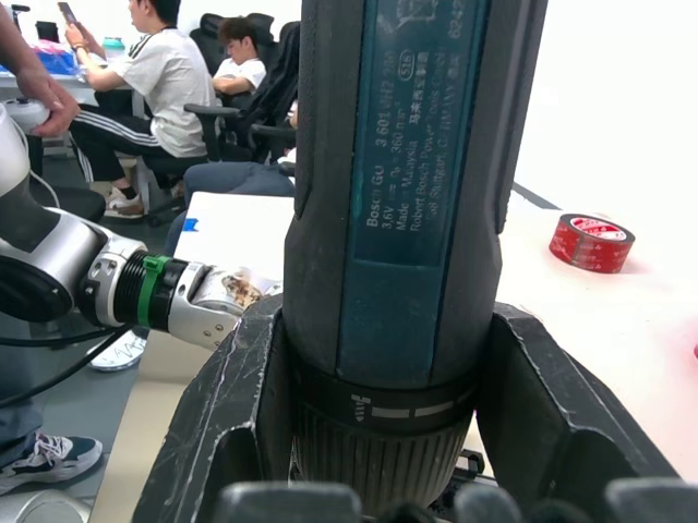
Operator: Give the depth of point column 49, row 445 relative to the camera. I need it in centimetres. Number only.
Robot: 100.4
Operator: What distance separates point column 49, row 445 from point column 232, row 309, in centimetres? Number only.
Robot: 103.0
Operator: the depth at point column 120, row 474, in centimetres? Number only.
Robot: 25.5
Operator: Give me the range from the camera to point column 135, row 466. I need it in centimetres. Number only.
Robot: 26.2
Operator: Distance, point column 347, row 300 to point column 135, row 466, in centimetres? Number only.
Robot: 26.7
Operator: Which one's nearer, point column 347, row 300 or point column 232, row 309?
Robot: point column 347, row 300
